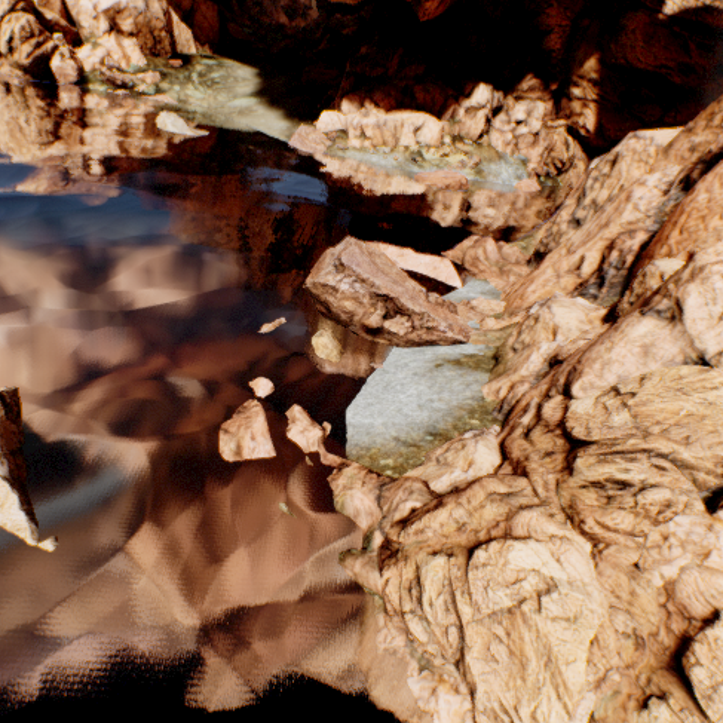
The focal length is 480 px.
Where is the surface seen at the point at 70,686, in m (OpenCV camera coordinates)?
(-3.71, 4.13, 5.77)

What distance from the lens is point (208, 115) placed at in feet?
141

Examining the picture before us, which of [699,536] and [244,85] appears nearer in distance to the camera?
[699,536]

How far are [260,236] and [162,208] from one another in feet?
15.6

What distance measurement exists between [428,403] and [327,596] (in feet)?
18.1

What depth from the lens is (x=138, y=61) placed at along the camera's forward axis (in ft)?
155

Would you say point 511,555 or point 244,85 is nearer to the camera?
point 511,555

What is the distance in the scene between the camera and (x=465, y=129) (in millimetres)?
42837

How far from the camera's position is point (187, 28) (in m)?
52.6

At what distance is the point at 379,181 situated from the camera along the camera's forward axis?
109 feet

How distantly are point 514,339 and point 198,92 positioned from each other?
4907 cm

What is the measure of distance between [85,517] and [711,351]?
33.7 feet

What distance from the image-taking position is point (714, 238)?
1049 centimetres

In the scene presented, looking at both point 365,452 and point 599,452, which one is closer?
point 599,452

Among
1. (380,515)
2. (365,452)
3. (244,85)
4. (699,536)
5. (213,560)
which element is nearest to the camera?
(699,536)

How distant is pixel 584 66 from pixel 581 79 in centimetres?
101

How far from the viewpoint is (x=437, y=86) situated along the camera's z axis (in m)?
42.2

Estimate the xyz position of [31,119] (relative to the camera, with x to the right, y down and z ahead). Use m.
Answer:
(-21.26, -15.56, 29.30)

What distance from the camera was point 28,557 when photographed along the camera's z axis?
6973mm

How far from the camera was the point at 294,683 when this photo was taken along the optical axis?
6.40 meters

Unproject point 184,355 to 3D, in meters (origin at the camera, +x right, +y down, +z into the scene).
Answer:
(-4.63, -0.15, 12.08)

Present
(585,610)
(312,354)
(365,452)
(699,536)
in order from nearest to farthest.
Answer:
(585,610) < (699,536) < (365,452) < (312,354)

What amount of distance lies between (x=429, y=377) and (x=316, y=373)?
302 cm
